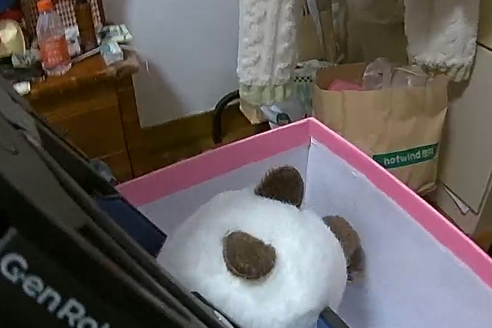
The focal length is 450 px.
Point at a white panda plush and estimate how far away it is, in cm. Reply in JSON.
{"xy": [263, 259], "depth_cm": 13.7}
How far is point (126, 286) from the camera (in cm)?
6.6
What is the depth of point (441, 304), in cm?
19.5
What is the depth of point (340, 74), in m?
1.024
